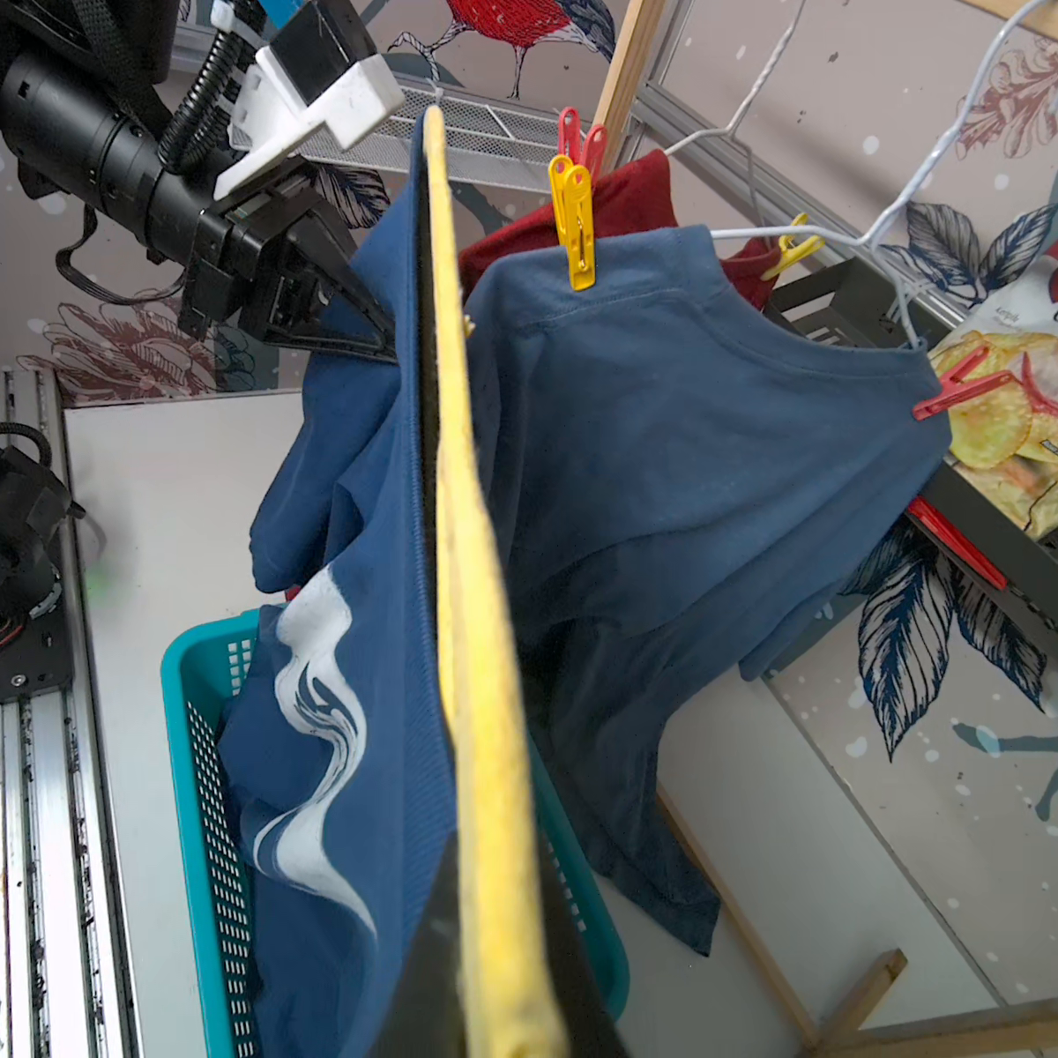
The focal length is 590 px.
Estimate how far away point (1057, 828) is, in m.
0.579
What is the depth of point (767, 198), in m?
0.677
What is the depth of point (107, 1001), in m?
0.411
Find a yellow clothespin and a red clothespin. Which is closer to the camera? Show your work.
Yellow clothespin: at (571, 182), depth: about 27.4 cm
Red clothespin: at (954, 391), depth: about 40.2 cm
Compare the depths: 27.4 < 40.2
Closer to the camera: yellow clothespin
